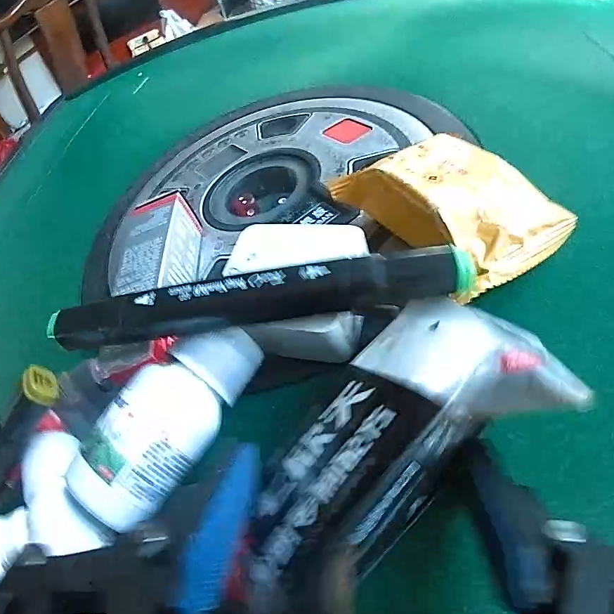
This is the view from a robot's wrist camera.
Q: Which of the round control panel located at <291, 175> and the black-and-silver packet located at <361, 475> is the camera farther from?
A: The round control panel is further away.
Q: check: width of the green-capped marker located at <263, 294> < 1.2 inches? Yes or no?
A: yes
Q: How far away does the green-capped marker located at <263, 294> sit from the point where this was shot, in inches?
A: Approximately 5.0 inches.
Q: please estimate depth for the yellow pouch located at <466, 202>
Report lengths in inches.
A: Depth: 5.7 inches.
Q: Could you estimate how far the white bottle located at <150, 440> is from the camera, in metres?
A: The white bottle located at <150, 440> sits about 0.118 metres away.
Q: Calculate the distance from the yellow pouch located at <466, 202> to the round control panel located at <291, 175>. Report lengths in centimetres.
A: Approximately 11.3 centimetres.
